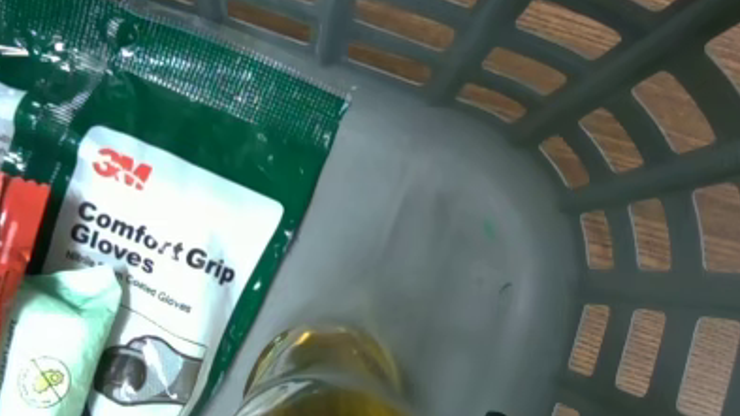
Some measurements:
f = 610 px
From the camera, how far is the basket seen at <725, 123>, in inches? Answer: That's 4.8 inches.
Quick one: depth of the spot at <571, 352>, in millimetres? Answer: Roughly 179 millimetres.
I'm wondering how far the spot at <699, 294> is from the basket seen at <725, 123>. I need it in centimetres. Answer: Close to 4.0 centimetres.
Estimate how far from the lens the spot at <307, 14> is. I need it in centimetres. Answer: Approximately 15.4 centimetres.
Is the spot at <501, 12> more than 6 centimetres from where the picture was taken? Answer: Yes
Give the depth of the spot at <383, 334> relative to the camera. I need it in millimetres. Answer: About 188 millimetres.
